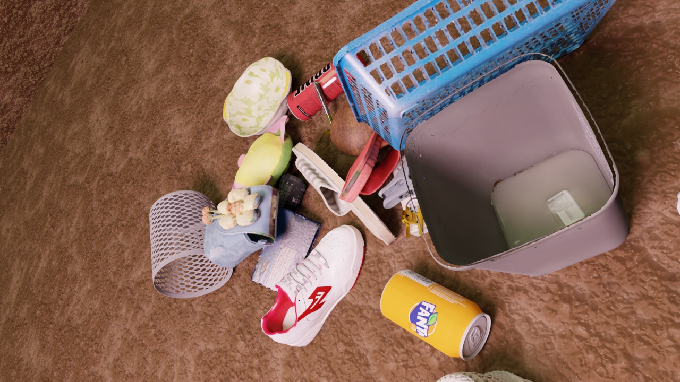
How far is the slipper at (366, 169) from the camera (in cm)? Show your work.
Edges: (382, 138), (341, 200)
Actual size parallel to the image plane ≈ 11.8 cm
Size in the image = √((382 - 341)² + (200 - 138)²) = 74 px
Focal length ≈ 490 px
Depth = focal length × actual size / size in the image = 490 × 11.8 / 74 = 78.1 cm
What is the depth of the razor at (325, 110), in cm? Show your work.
Edges: (316, 81), (329, 133)
Actual size parallel to the image plane ≈ 10.5 cm
Size in the image = √((329 - 316)² + (133 - 81)²) = 54 px
Depth = focal length × actual size / size in the image = 490 × 10.5 / 54 = 95.3 cm
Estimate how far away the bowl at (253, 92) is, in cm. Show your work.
Edges: (288, 69), (231, 130)
Actual size parallel to the image plane ≈ 18.9 cm
Size in the image = √((288 - 231)² + (130 - 69)²) = 83 px
Depth = focal length × actual size / size in the image = 490 × 18.9 / 83 = 111.6 cm
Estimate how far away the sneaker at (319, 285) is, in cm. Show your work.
Edges: (358, 229), (273, 340)
Actual size parallel to the image plane ≈ 23.8 cm
Size in the image = √((358 - 273)² + (340 - 229)²) = 140 px
Depth = focal length × actual size / size in the image = 490 × 23.8 / 140 = 83.3 cm
